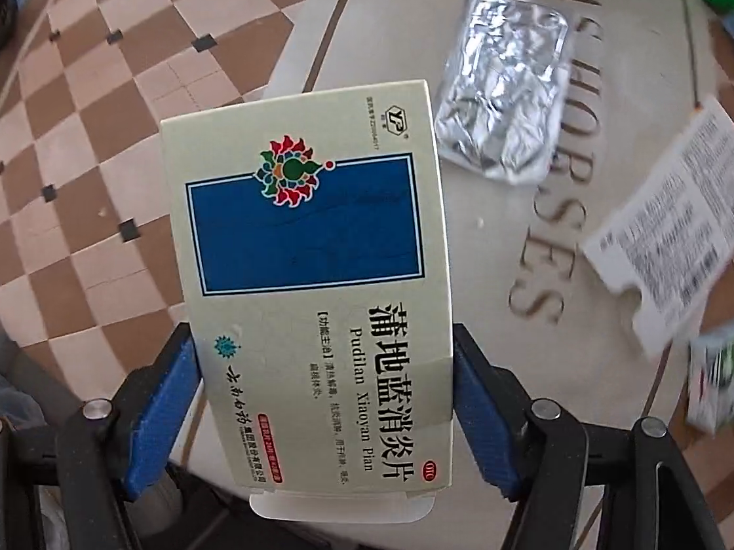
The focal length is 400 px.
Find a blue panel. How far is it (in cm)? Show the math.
Pixel: (317, 262)
Opposite edges: (194, 239), (418, 215)
Apparent span = √((418 − 194)² + (239 − 215)²) = 225 px
True span ≈ 5.8 cm
Depth = focal length × true span ÷ apparent span = 400 × 5.8 ÷ 225 = 10.3 cm
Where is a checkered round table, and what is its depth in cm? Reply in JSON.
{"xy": [134, 52], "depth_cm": 23.9}
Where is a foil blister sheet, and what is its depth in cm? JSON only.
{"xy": [507, 78], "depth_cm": 18.0}
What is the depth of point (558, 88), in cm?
17.3
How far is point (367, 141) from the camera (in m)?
0.09
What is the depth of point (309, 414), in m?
0.10
